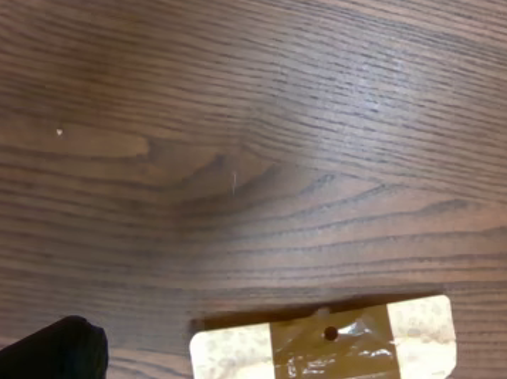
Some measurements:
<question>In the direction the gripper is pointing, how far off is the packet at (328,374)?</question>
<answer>I'd say 4.8 in.</answer>
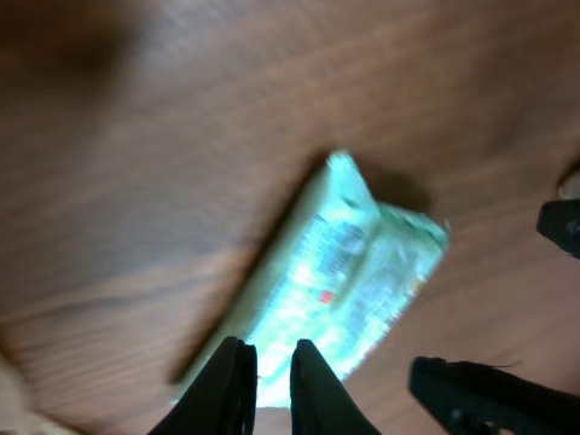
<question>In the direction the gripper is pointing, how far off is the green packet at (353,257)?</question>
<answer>I'd say 2.2 in.</answer>
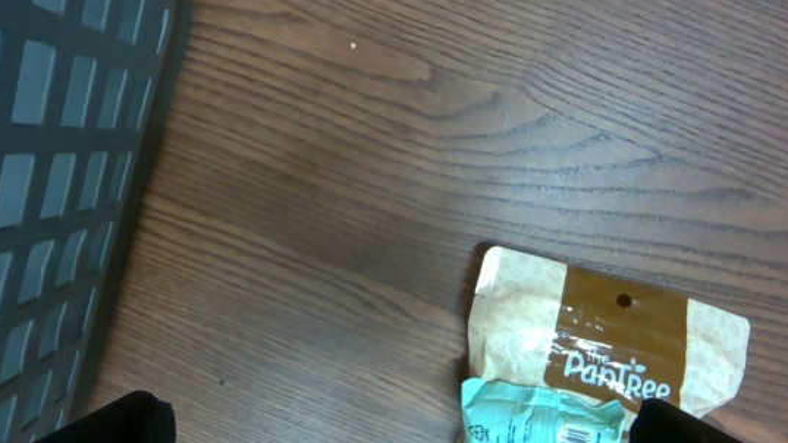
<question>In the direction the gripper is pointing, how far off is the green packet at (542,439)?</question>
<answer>I'd say 3.9 in.</answer>
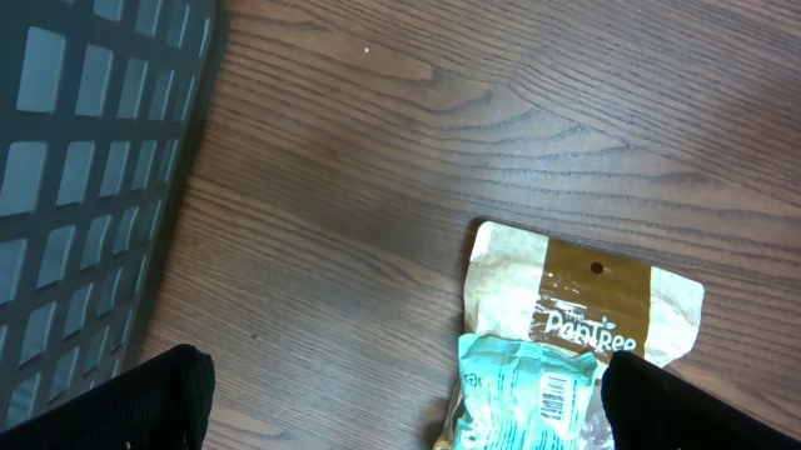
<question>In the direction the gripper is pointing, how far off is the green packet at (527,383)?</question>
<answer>I'd say 4.0 in.</answer>
